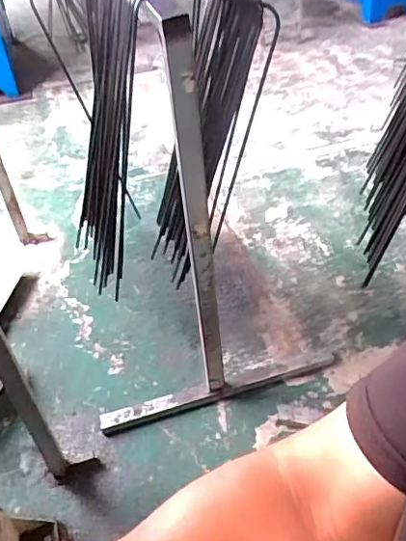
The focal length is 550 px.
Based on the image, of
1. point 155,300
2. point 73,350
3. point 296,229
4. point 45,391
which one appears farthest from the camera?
point 296,229

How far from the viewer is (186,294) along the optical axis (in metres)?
2.324

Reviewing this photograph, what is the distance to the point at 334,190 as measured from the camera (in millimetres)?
2787

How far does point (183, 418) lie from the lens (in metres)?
1.781

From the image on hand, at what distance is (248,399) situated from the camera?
6.048ft

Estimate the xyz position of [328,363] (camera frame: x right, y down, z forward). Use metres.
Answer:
(0.437, 0.323, 1.933)

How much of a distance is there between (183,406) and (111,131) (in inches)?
36.98

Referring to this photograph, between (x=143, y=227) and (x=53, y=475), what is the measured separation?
137.1 cm

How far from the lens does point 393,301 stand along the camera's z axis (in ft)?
7.071

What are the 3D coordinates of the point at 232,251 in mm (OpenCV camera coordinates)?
(134, -86, 2492)

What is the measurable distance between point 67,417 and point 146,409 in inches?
10.48

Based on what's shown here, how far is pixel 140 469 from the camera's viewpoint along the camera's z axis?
1.666 m

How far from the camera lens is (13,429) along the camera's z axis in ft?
6.005

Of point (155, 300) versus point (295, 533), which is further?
point (155, 300)

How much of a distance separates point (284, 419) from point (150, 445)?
43.3cm

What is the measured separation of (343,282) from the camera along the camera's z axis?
226.1cm

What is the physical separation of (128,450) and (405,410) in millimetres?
1549

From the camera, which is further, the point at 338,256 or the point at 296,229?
the point at 296,229

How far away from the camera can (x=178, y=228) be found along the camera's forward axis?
2.090m

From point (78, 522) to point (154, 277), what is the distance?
1.129 meters

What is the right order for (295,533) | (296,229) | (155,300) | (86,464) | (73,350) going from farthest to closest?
(296,229) → (155,300) → (73,350) → (86,464) → (295,533)

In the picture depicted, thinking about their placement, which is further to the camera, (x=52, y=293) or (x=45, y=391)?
(x=52, y=293)

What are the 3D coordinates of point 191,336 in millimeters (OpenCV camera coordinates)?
(-45, 254, 2137)
